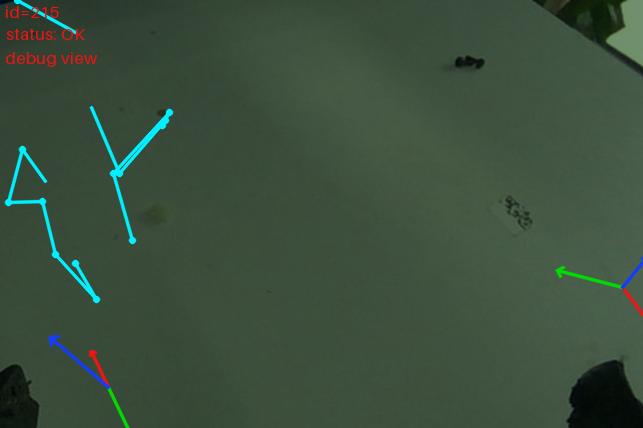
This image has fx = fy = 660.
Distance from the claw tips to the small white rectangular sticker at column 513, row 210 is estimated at 30.6 centimeters.
